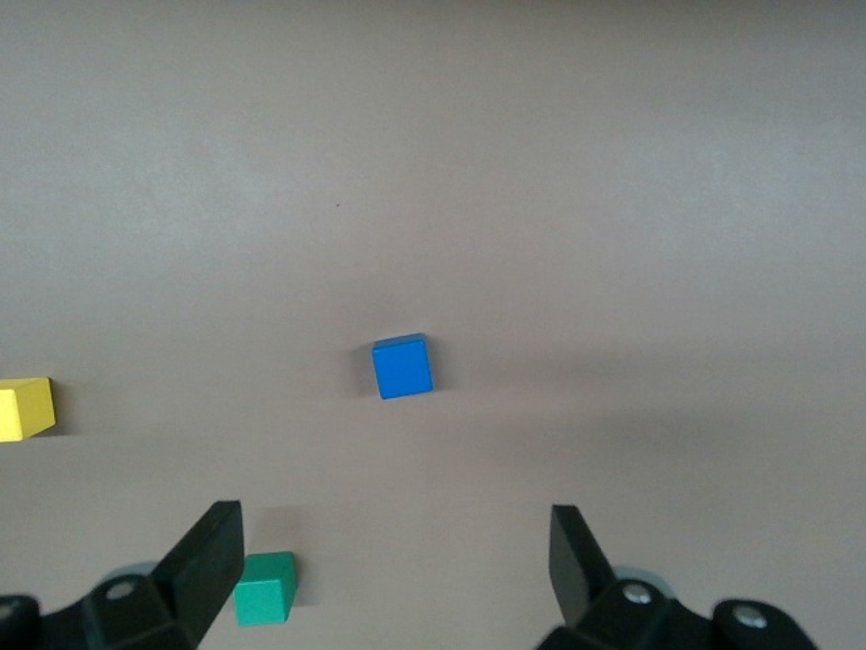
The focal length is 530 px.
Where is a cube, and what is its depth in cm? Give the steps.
Pixel: (265, 588)
Opposite edges: (262, 555), (268, 623)
Size in the image = √((268 - 262)² + (623 - 555)²) = 68 px
Actual size ≈ 6.6 cm
Distance from the camera = focal length × actual size / size in the image = 530 × 6.6 / 68 = 51.4 cm
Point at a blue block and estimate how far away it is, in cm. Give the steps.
Pixel: (401, 362)
Opposite edges: (397, 338), (406, 394)
Size in the image = √((406 - 397)² + (394 - 338)²) = 57 px
Actual size ≈ 5.4 cm
Distance from the camera = focal length × actual size / size in the image = 530 × 5.4 / 57 = 50.2 cm
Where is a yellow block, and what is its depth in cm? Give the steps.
Pixel: (25, 398)
Opposite edges: (27, 378), (27, 436)
Size in the image = 436 - 378 = 58 px
Actual size ≈ 5.5 cm
Distance from the camera = focal length × actual size / size in the image = 530 × 5.5 / 58 = 50.3 cm
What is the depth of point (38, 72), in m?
0.481
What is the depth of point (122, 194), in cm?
50.0
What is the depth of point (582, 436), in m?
0.562
